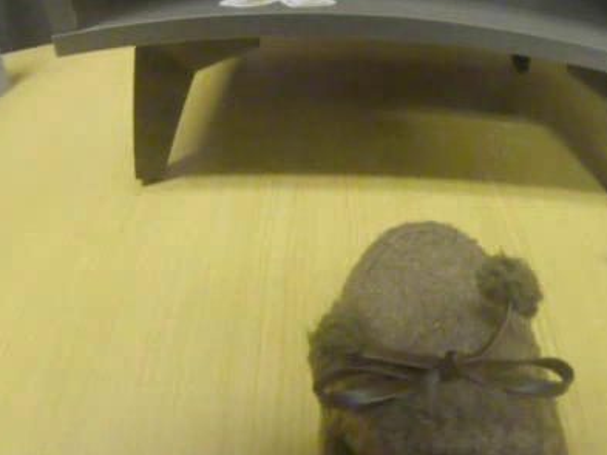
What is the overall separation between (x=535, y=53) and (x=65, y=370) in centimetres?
28.6

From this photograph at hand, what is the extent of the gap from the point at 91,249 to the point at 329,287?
13.9cm

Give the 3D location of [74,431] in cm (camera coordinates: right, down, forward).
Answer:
(-10.1, 9.4, 18.6)

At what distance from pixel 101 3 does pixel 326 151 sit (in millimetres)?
182

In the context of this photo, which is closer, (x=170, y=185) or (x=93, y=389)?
(x=93, y=389)

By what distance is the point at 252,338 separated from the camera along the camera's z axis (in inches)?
8.73

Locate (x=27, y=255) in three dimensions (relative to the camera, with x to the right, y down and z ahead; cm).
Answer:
(-16.6, 1.1, 27.3)

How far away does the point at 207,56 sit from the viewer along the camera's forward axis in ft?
0.912

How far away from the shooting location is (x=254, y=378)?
206mm

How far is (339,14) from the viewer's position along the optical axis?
0.217 meters

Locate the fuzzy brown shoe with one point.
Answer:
[439, 369]

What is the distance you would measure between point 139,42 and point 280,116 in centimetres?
16.4

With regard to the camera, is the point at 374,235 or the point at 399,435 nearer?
the point at 399,435

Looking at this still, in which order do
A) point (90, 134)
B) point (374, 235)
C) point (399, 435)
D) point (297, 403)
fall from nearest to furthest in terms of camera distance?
point (399, 435) < point (297, 403) < point (374, 235) < point (90, 134)

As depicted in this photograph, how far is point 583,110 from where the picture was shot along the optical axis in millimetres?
406

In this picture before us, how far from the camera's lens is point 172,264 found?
26.0cm

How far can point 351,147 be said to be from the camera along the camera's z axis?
34.1 cm

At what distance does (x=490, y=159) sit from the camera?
1.091ft
